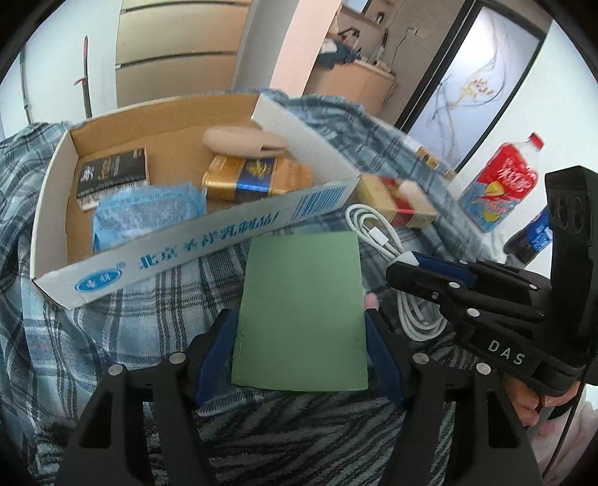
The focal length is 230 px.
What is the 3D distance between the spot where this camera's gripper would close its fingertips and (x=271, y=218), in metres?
0.063

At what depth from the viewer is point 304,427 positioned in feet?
0.273

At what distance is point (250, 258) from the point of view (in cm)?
14.3

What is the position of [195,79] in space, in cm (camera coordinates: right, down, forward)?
(-43.2, -71.9, 68.4)

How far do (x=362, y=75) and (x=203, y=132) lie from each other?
1.492m

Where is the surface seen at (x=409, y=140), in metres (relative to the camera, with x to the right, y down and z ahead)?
(0.266, -0.267, 0.458)

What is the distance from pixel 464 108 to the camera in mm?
1174

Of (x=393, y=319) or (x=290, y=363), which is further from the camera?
(x=393, y=319)

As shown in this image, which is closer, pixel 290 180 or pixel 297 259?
pixel 297 259

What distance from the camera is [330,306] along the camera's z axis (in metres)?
0.118

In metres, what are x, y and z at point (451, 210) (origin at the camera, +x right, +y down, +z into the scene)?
(0.207, -0.057, 0.258)

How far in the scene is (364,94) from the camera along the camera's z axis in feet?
4.367

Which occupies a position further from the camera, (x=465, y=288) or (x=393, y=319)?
(x=393, y=319)

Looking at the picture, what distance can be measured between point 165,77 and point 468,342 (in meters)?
1.085

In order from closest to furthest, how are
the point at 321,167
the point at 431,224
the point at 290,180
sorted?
1. the point at 290,180
2. the point at 321,167
3. the point at 431,224

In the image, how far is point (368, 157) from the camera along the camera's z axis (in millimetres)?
288

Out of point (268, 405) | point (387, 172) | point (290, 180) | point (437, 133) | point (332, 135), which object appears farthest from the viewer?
point (437, 133)

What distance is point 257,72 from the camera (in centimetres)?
101.7

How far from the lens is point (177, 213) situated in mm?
121

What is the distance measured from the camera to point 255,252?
0.145 meters

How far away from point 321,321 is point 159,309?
0.093 m

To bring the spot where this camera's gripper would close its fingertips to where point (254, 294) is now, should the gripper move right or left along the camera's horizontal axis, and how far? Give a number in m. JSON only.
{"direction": "left", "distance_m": 0.025}

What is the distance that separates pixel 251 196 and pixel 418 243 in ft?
0.577

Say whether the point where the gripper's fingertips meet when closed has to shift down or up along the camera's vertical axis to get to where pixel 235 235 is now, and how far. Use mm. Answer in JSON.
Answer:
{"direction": "up", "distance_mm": 45}

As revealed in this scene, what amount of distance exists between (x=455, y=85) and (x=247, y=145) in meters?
2.015

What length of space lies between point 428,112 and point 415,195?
6.202ft

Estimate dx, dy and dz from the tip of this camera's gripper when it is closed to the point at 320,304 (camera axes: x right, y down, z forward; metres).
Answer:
(0.012, -0.007, -0.011)
